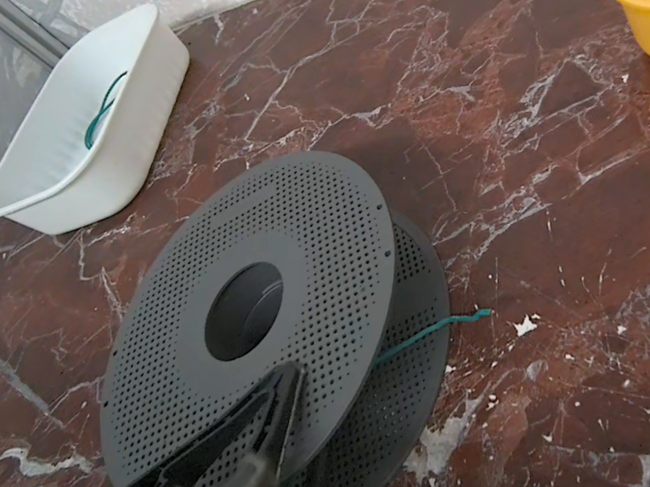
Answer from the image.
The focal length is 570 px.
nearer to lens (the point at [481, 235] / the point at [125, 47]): the point at [481, 235]
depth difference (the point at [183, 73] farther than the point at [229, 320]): 0.308 m
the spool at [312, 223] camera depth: 0.350 m
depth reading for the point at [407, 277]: 0.372 m
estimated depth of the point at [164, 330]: 0.385 m
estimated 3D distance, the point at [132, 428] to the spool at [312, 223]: 0.139 m
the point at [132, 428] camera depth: 0.361 m
